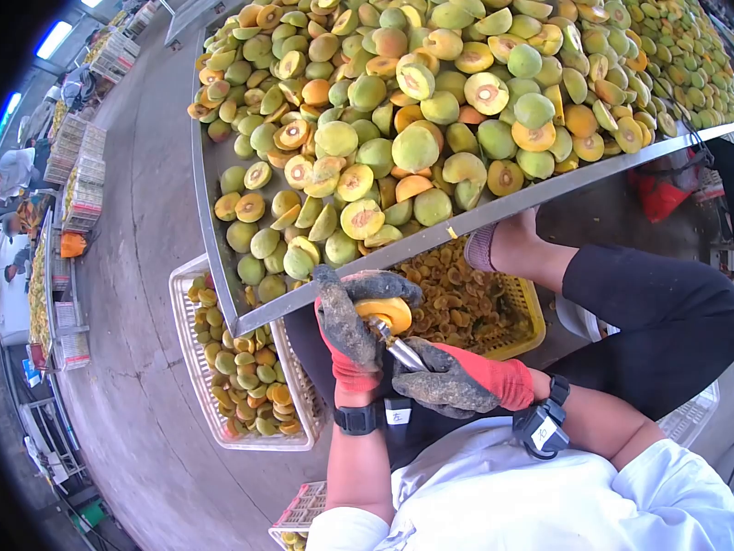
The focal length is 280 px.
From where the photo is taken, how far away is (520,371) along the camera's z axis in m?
0.244

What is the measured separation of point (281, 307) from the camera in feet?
1.305

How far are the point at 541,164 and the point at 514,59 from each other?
15.5 cm

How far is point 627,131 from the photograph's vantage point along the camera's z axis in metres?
0.254

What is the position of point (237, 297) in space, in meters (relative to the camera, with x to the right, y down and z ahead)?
(-0.224, 0.035, 0.450)

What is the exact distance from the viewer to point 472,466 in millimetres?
260

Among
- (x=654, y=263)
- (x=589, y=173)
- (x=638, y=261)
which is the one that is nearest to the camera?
(x=654, y=263)

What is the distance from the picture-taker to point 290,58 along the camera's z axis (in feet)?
1.270

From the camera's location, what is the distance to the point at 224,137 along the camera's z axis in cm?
50.9

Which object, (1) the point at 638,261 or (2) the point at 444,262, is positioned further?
(2) the point at 444,262

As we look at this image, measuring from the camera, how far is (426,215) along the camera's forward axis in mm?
362

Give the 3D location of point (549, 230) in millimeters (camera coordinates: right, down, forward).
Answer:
(546, -142, 716)

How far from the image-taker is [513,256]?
40.5 centimetres

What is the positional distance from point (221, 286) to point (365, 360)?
287 mm

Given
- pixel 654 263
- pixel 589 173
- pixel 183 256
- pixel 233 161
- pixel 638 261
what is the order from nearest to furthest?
pixel 654 263 → pixel 638 261 → pixel 589 173 → pixel 233 161 → pixel 183 256

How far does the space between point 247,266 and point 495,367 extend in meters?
0.401

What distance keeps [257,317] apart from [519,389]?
14.47 inches

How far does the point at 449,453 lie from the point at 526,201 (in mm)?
354

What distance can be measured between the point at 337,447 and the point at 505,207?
371 millimetres

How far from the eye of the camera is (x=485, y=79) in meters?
0.274

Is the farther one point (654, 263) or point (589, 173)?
point (589, 173)

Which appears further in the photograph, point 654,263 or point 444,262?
point 444,262

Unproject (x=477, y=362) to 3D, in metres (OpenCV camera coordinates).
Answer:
(0.110, 0.088, 0.258)
